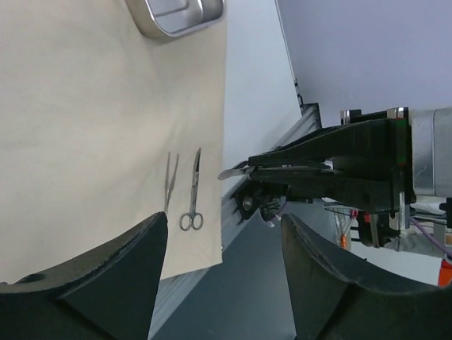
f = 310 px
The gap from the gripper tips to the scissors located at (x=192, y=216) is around 15in.
